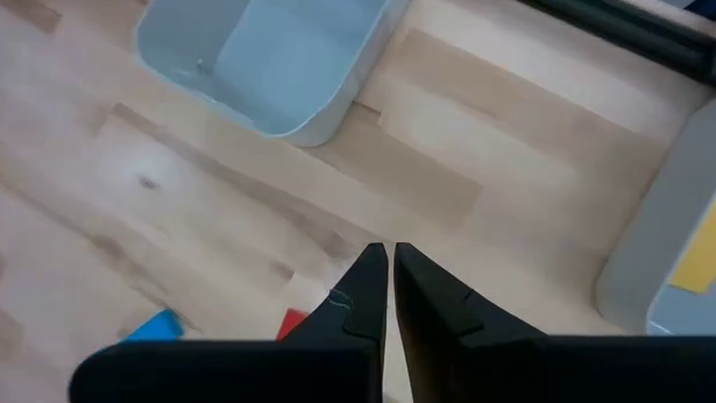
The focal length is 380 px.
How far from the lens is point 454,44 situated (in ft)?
0.973

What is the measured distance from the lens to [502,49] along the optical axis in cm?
29.0

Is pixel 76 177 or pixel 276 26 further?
pixel 76 177

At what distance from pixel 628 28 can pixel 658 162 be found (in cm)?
9.9

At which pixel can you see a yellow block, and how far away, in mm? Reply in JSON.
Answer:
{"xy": [707, 248], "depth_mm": 243}

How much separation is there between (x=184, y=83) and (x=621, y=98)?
1.050 feet

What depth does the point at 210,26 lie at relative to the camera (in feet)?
0.978

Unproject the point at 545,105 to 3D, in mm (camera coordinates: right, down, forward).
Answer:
(142, -73, 283)

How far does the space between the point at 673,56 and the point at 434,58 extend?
0.166m

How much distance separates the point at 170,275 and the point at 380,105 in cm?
22.8

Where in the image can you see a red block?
(296, 323)

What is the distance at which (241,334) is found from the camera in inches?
12.21

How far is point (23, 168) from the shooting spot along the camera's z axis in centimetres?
35.3

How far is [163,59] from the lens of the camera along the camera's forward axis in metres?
0.268

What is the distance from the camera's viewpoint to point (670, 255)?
199 mm

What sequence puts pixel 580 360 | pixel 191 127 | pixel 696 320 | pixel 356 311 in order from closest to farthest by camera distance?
1. pixel 580 360
2. pixel 356 311
3. pixel 696 320
4. pixel 191 127

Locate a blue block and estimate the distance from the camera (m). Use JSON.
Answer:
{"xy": [153, 326], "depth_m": 0.307}

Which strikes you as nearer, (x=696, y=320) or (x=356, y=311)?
(x=356, y=311)

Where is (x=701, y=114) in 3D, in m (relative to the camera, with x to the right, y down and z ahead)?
(0.235, -0.059, 0.253)

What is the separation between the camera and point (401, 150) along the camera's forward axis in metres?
0.298
